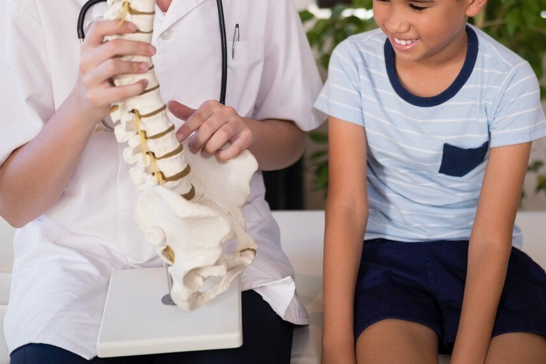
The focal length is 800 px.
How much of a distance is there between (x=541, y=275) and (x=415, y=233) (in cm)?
24

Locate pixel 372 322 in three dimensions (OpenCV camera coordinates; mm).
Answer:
(167, 235, 1337)

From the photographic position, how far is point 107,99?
1.04 meters

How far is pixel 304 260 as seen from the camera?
69.9 inches

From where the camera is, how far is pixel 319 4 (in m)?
2.96

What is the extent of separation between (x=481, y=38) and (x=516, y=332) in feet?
1.75

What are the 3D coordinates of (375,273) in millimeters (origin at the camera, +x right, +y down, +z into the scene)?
(185, 165, 1435)

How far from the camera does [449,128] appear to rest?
4.71 feet

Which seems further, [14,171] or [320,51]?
[320,51]

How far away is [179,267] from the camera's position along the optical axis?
108 centimetres

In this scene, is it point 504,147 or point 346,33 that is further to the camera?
point 346,33

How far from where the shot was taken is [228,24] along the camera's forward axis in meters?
1.43

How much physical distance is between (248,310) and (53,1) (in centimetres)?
59

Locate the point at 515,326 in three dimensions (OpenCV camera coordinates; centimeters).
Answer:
(40, 24, 132)

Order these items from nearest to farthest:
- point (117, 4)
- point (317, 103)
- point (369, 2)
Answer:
point (117, 4) → point (317, 103) → point (369, 2)

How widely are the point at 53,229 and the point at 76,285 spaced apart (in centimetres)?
14

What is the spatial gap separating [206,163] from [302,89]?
38 cm

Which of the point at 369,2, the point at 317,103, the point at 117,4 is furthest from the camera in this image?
the point at 369,2

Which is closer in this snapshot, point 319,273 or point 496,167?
point 496,167

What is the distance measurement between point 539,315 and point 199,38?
75 cm

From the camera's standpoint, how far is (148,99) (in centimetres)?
107

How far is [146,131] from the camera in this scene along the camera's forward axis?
3.53ft

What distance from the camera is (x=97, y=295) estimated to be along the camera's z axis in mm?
1259
